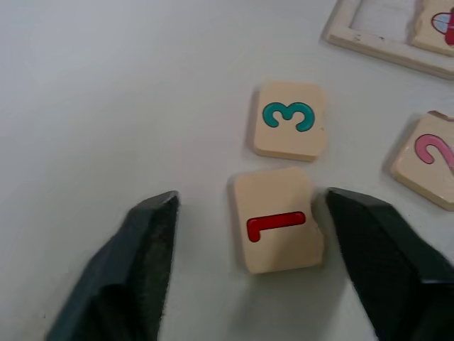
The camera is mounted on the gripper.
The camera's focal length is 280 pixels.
Q: Camera distance of the tile @ 281,234?
A. 0.095 m
B. 0.047 m
A: A. 0.095 m
Q: Could you tell me whether the tile @ 281,234 would fit into a gap 0.01 m wide?
A. Yes
B. No
A: B. No
